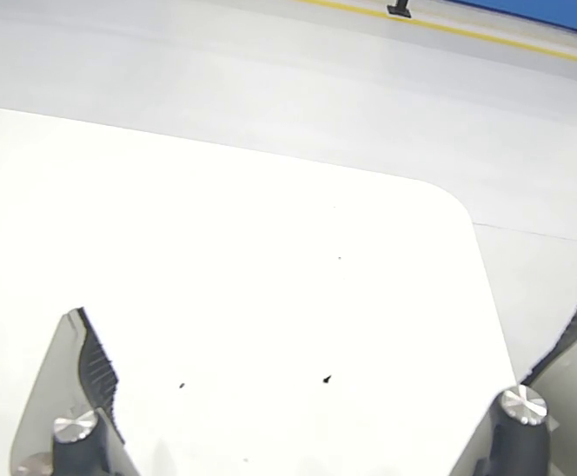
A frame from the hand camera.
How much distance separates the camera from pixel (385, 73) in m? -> Roughly 2.06 m.
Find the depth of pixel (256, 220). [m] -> 0.36 m or so.
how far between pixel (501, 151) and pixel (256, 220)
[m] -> Estimated: 1.68 m.
